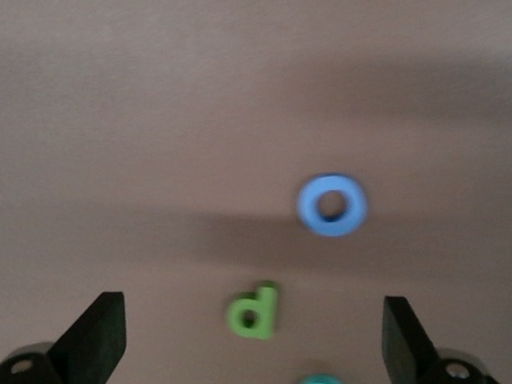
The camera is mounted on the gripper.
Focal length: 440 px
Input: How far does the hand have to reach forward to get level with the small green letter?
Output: 8.6 cm
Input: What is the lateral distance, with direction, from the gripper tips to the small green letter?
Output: left 0.7 cm
